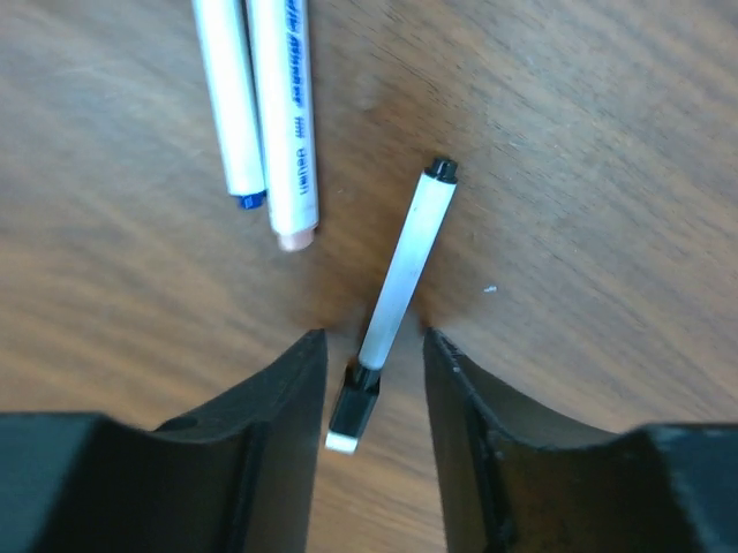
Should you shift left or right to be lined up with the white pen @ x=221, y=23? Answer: Left.
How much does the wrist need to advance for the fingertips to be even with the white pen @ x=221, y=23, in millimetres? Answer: 30 millimetres or so.
